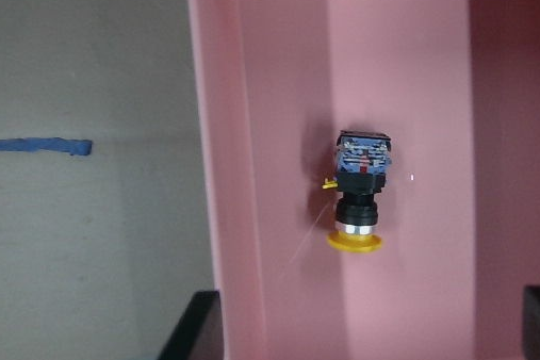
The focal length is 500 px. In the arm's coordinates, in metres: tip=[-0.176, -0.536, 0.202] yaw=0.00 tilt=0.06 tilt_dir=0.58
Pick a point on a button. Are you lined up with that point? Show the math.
Button: at (359, 190)
Going straight down, the gripper lands at: (339, 189)
Offset right in the image ≈ 0.013 m
Offset up in the image ≈ -0.001 m
Image right, in the arm's axes = (cos(yaw), sin(yaw)) = (cos(0.00), sin(0.00)) = (1.000, 0.000)
Image up, in the arm's axes = (-sin(yaw), cos(yaw)) = (0.000, 1.000)
Move = offset right · image right + offset up · image up = 0.013 · (1.000, 0.000) + (-0.001) · (0.000, 1.000) = (0.013, -0.001) m
Target = tip + move = (-0.176, -0.536) + (0.013, -0.001) = (-0.163, -0.537) m
Distance to move = √(0.013² + (-0.001)²) = 0.013 m
Lined up (within 0.02 m)? 0.013 < 0.02, so yes
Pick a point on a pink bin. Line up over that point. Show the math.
Pink bin: at (225, 185)
Going straight down, the gripper lands at: (339, 189)
Offset right in the image ≈ -0.066 m
Offset up in the image ≈ 0.015 m
Image right, in the arm's axes = (cos(yaw), sin(yaw)) = (cos(0.00), sin(0.00)) = (1.000, 0.000)
Image up, in the arm's axes = (-sin(yaw), cos(yaw)) = (0.000, 1.000)
Move = offset right · image right + offset up · image up = -0.066 · (1.000, 0.000) + 0.015 · (0.000, 1.000) = (-0.066, 0.015) m
Target = tip + move = (-0.176, -0.536) + (-0.066, 0.015) = (-0.242, -0.521) m
Distance to move = √((-0.066)² + 0.015²) = 0.068 m
Lined up before moving (within 0.02 m)? 0.068 ≥ 0.02, so no
